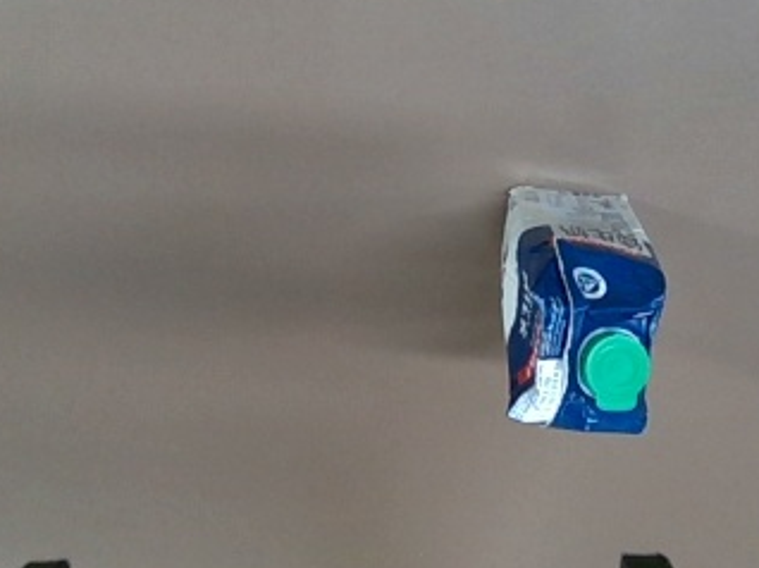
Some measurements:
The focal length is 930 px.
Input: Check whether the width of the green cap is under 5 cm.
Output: Yes
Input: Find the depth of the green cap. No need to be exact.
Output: Approx. 42 cm
